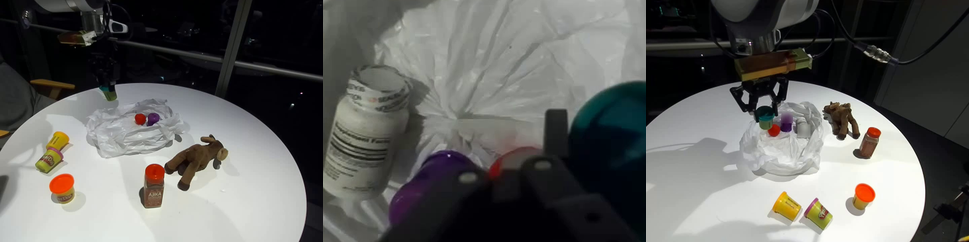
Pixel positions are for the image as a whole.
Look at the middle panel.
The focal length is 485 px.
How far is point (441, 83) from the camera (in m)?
0.33
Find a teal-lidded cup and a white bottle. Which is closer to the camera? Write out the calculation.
Teal-lidded cup: pixel (644, 149), depth ≈ 15.8 cm
White bottle: pixel (361, 143), depth ≈ 30.7 cm
Depths: 15.8 < 30.7
Closer: teal-lidded cup
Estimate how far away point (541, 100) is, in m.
0.33
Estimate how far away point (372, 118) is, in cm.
30.4
